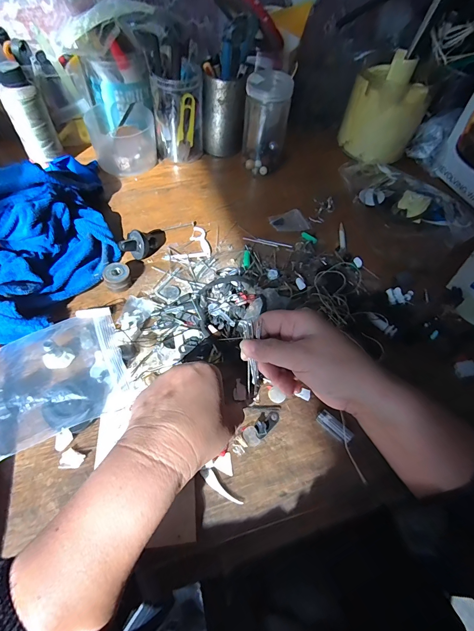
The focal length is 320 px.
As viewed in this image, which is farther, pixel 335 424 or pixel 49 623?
pixel 335 424

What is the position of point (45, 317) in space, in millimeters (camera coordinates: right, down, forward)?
(-195, 2, 326)

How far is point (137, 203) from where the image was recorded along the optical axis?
1.514 ft

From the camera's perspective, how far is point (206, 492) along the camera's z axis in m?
0.26

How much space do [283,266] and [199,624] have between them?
0.43 meters

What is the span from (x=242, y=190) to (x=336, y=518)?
0.45 meters

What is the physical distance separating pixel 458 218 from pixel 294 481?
1.501 feet

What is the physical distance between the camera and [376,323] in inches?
14.19

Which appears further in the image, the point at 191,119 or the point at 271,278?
the point at 191,119

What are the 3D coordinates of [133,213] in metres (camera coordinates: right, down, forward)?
(-0.146, -0.143, 0.450)

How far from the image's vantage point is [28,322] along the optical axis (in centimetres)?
31.5

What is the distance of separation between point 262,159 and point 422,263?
28.8 centimetres

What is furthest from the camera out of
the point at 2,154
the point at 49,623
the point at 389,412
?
the point at 2,154

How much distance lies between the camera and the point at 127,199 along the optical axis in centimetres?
46.5

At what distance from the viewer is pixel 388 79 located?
48.0 centimetres

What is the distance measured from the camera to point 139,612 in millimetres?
182

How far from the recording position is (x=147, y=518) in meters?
0.17

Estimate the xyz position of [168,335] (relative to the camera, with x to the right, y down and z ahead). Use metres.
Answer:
(-0.073, 0.021, 0.341)

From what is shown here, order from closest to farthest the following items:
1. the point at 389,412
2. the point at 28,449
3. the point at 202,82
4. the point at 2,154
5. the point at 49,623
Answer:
the point at 49,623 < the point at 389,412 < the point at 28,449 < the point at 202,82 < the point at 2,154

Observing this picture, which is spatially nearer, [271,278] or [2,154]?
[271,278]

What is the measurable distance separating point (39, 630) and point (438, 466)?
0.24 m

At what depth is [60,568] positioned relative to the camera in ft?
0.48

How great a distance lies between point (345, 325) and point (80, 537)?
29.1 cm
